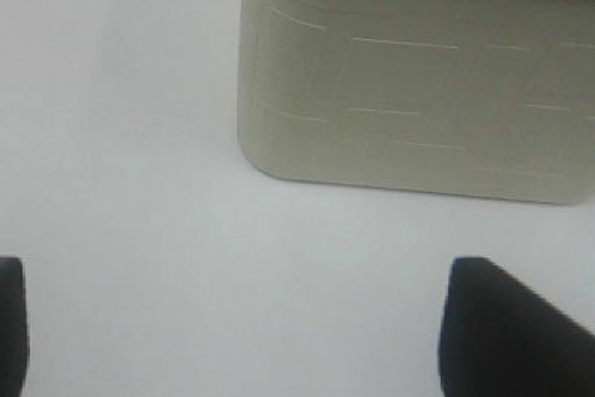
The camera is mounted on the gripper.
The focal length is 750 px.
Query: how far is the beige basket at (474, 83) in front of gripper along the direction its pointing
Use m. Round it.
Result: 0.21 m.
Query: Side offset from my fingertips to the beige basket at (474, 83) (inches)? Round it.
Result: 4 in right.
